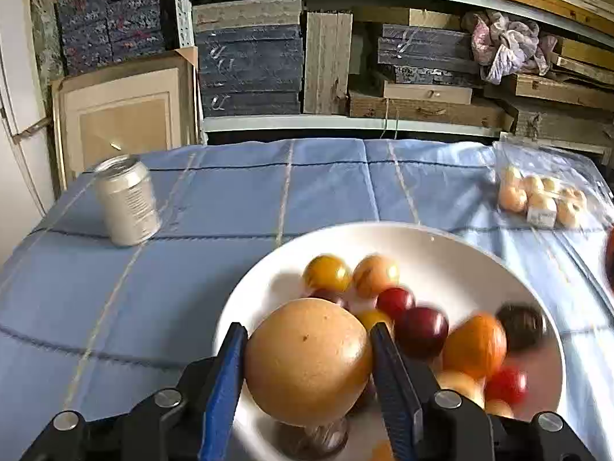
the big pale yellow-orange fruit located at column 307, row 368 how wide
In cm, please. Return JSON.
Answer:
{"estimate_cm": 3.9}
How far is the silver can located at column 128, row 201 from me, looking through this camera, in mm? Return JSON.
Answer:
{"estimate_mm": 333}
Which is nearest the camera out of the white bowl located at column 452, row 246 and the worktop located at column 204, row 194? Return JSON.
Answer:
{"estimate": "white bowl"}
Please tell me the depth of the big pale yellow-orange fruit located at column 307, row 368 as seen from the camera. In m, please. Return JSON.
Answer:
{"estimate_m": 0.099}
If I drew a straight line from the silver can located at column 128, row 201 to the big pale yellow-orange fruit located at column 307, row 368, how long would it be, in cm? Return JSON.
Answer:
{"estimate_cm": 31.1}
